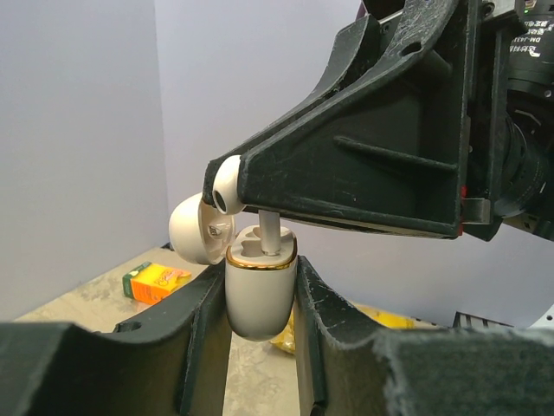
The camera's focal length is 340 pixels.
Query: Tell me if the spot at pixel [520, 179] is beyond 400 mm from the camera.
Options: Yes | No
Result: No
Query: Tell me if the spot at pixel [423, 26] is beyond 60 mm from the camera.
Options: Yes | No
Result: Yes
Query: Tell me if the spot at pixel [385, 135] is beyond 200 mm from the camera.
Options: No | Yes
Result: No
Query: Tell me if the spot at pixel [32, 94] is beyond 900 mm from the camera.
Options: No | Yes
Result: No
